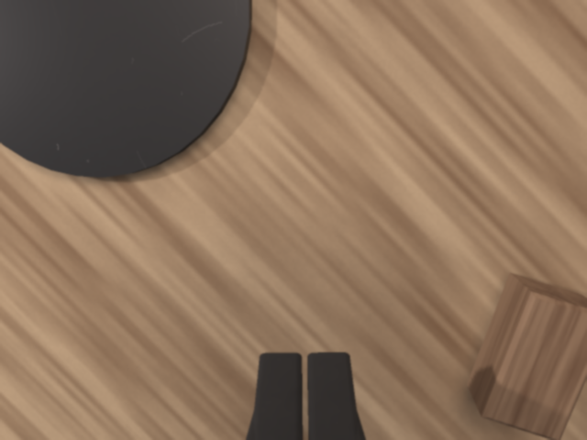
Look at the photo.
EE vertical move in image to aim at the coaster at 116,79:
up
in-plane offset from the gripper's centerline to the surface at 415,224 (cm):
2.9 to the right / 1.7 up
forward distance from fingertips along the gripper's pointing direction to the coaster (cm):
5.1
